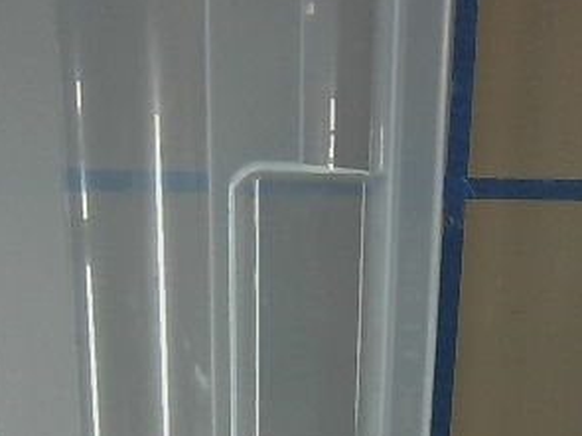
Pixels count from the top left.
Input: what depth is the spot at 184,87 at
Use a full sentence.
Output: The spot at 184,87 sits 41.8 centimeters from the camera.
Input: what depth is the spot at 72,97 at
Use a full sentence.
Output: The spot at 72,97 sits 41.9 centimeters from the camera.
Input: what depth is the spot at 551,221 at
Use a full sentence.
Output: The spot at 551,221 sits 42.9 centimeters from the camera.
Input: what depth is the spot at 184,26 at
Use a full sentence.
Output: The spot at 184,26 sits 41.3 centimeters from the camera.
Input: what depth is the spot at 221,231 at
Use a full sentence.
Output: The spot at 221,231 sits 43.1 centimeters from the camera.
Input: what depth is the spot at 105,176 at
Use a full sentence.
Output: The spot at 105,176 sits 42.6 centimeters from the camera.
